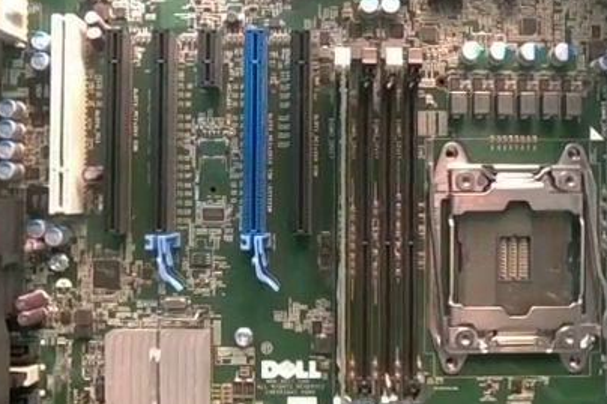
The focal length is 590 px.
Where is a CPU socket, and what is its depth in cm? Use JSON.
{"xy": [511, 242], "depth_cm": 26.7}
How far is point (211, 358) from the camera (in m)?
0.261
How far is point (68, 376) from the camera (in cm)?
26.3
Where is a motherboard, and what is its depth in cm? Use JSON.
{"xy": [374, 174], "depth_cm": 26.6}
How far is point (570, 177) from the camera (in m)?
0.266
